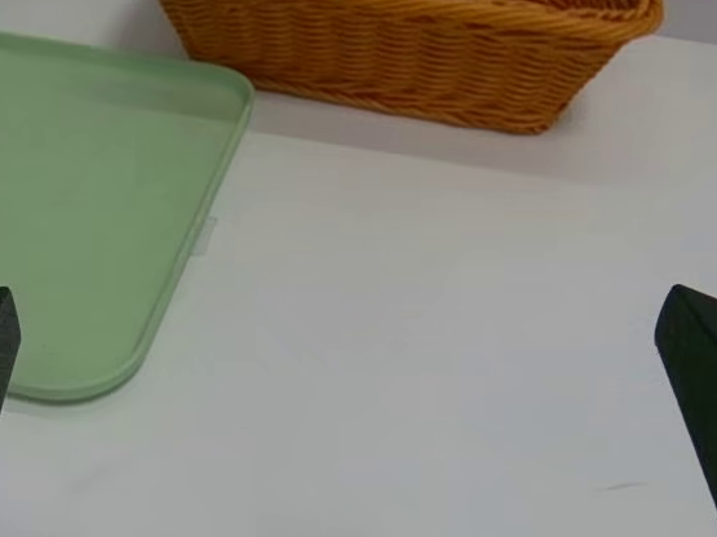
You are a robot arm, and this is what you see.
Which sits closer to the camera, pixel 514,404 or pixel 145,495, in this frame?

Pixel 145,495.

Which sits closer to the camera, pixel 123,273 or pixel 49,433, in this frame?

Pixel 49,433.

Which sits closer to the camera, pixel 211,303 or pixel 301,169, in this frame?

Pixel 211,303.

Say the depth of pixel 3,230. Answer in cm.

40.0 centimeters.

